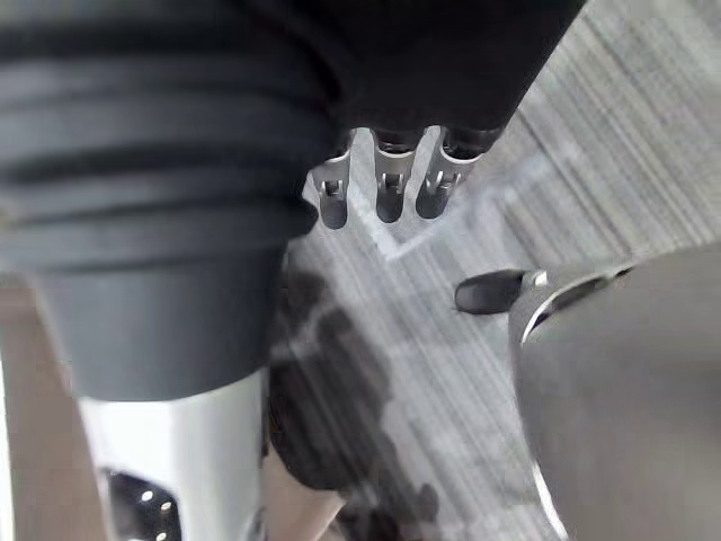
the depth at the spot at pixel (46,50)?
3.7 centimetres

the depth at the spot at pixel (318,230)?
65.0 centimetres

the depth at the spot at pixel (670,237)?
48.9 centimetres

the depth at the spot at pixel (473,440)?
55.7 centimetres

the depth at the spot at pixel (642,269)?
15.4 centimetres

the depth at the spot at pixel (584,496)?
12.2 centimetres

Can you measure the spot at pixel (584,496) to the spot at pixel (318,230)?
57.7 centimetres

